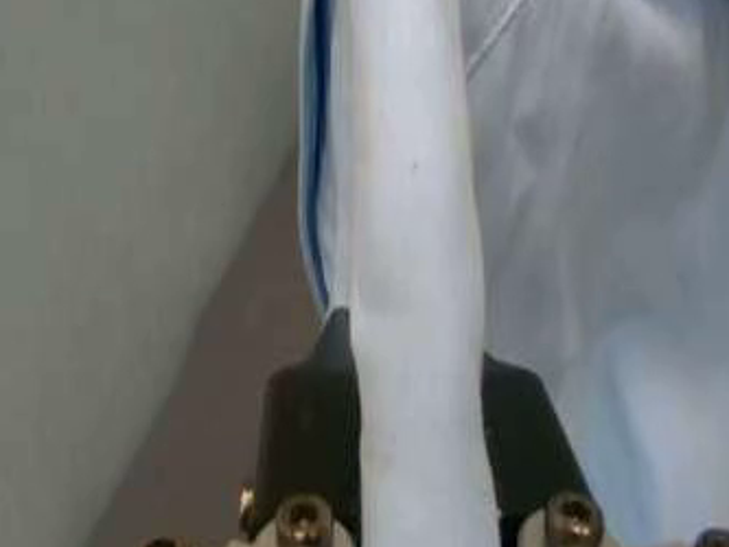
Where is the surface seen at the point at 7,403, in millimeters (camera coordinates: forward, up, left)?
(524, -75, 275)

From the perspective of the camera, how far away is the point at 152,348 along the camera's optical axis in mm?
644

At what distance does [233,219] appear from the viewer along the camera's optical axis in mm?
728

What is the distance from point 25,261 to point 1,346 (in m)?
0.052

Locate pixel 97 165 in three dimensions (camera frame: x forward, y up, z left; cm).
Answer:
(58.3, 6.7, 22.2)

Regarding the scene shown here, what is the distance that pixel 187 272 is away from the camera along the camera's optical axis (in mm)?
677

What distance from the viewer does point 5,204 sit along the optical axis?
0.515 metres

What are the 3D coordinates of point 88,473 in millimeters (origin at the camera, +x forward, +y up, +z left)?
(593, -130, 240)

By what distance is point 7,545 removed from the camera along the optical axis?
1.743ft

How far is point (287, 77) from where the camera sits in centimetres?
78.2

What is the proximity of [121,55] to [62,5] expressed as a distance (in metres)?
0.059

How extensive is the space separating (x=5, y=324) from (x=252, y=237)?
0.263 meters

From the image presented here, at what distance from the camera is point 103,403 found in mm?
601

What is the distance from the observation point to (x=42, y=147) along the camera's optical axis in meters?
0.539

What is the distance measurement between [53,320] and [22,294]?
33 mm

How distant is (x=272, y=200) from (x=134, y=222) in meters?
0.172

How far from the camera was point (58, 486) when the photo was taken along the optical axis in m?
0.568
